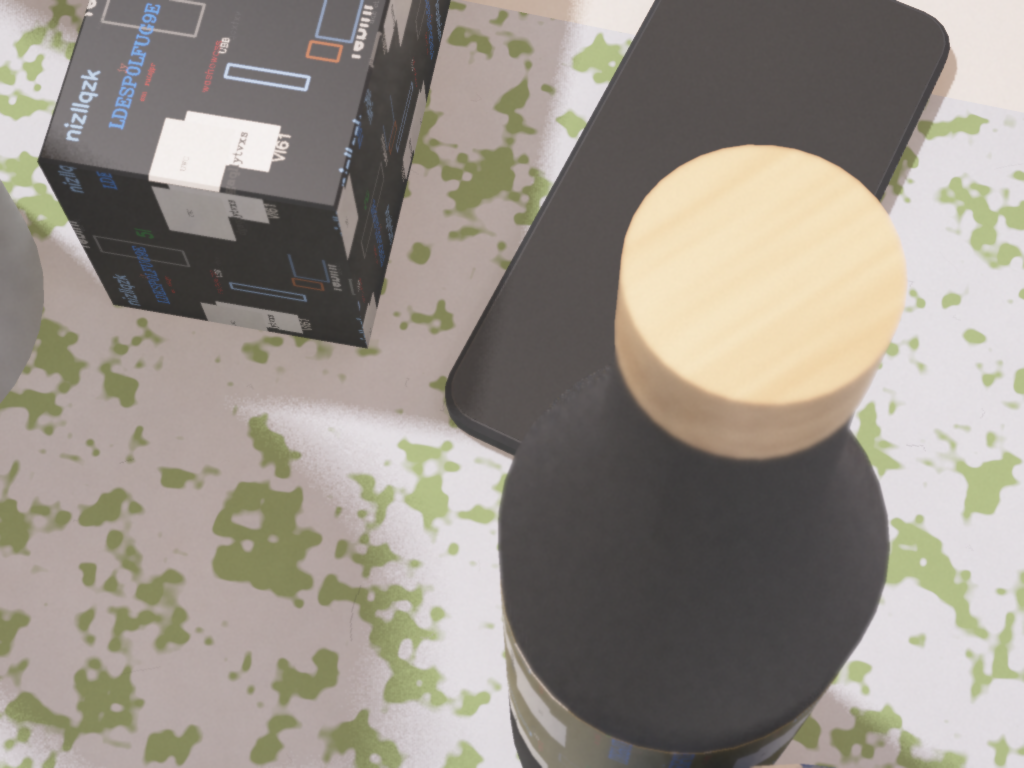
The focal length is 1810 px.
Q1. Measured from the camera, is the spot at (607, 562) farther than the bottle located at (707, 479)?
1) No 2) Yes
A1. 2) Yes

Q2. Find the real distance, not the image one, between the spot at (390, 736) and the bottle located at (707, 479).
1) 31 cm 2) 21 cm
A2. 2) 21 cm

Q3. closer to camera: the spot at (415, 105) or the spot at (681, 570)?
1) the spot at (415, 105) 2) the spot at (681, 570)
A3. 2) the spot at (681, 570)

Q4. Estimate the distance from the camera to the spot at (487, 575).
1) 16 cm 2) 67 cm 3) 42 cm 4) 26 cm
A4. 3) 42 cm

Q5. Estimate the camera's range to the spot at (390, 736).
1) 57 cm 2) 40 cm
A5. 2) 40 cm

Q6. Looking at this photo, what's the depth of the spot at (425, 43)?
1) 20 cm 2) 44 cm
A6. 2) 44 cm

